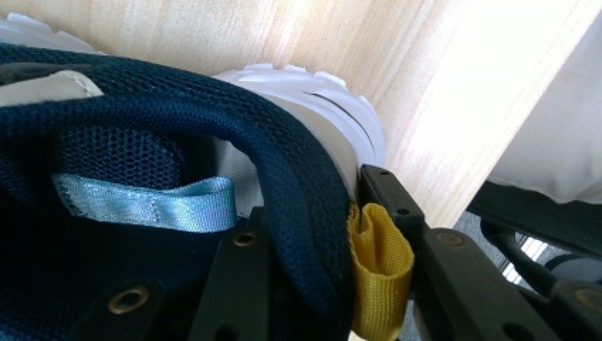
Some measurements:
### Work out which of pixel (209, 27) and pixel (234, 282) is closer to the camera.
(1) pixel (209, 27)
(2) pixel (234, 282)
2

### Work out which of pixel (151, 39) and pixel (378, 107) is closer to the camera.
(1) pixel (151, 39)
(2) pixel (378, 107)
1

### Work out which of pixel (453, 24) and pixel (261, 84) is closer to the camera.
(1) pixel (261, 84)
(2) pixel (453, 24)
1

### Where along the depth axis is pixel (308, 230), counting from the camera?
(1) 145 millimeters
(2) 298 millimeters
(3) 70 millimeters
(4) 613 millimeters
3

### How far is pixel (209, 27) to pixel (378, 107)?
(1) 143 millimeters
(2) 60 millimeters
(3) 220 millimeters
(4) 93 millimeters
4

### How far is pixel (453, 24) to pixel (151, 39)?
(1) 90 millimeters
(2) 147 millimeters
2

